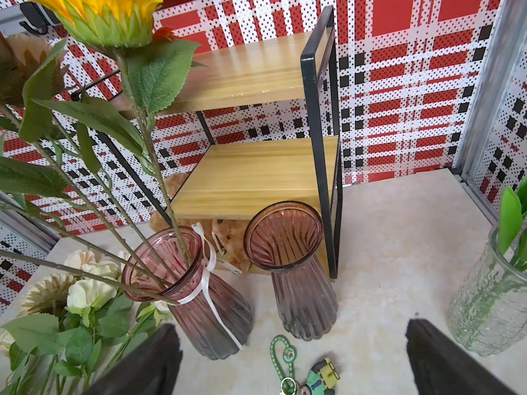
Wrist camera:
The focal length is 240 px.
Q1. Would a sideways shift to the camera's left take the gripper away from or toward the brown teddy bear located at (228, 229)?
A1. toward

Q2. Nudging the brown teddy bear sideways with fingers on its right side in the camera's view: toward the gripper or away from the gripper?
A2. away from the gripper

